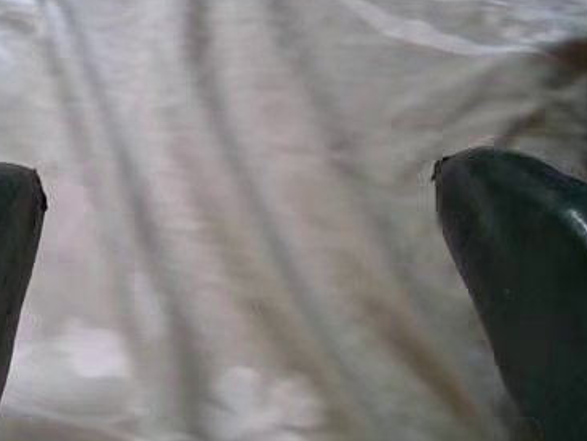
how far away is the point at x=581, y=60 from the camera in this shot
Measure in cm. No need to be exact. 31 centimeters.
What's the distance from my viewpoint to the point at x=554, y=29? Measure in cm. No need to be exact. 32 centimeters.
Give me the difference in range between the point at x=449, y=80 and the point at x=417, y=380, the first being farther. Measure in cm. No need to be exact. 8 centimeters.
Tell me how far into the scene the point at x=560, y=105 sits, measured from the camera. Measure in cm. No need to be exact. 30 centimeters.
Along the viewing direction, how far away is the point at x=130, y=84? Measure in cm. No need to be exact. 30 centimeters.
